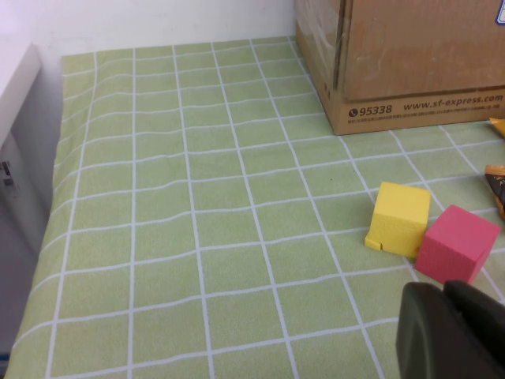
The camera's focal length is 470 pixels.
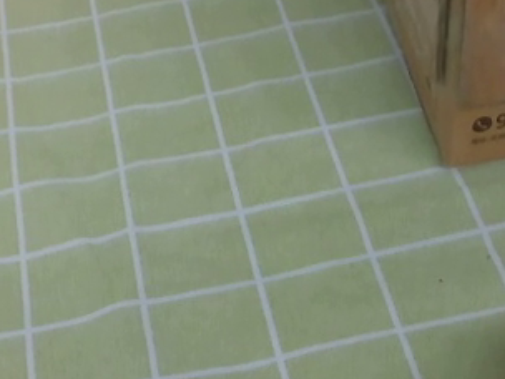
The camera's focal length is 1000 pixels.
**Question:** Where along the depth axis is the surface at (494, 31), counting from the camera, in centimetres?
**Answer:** around 40.5 centimetres

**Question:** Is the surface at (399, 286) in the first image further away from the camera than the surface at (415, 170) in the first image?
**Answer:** no

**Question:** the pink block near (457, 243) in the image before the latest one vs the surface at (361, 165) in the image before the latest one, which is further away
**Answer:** the surface at (361, 165) in the image before the latest one

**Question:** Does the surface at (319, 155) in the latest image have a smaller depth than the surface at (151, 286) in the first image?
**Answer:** no

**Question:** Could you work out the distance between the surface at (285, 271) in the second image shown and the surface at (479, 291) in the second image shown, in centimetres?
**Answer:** around 8.3 centimetres

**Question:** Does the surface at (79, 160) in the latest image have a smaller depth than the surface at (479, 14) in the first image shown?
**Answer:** no

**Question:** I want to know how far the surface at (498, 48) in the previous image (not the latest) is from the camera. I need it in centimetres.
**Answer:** around 41.7 centimetres

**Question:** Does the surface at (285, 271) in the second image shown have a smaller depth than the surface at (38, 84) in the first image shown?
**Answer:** yes

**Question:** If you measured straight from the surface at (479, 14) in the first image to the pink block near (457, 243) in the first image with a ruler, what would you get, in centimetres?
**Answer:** around 20.3 centimetres

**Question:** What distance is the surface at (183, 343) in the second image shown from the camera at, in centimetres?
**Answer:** around 41.2 centimetres

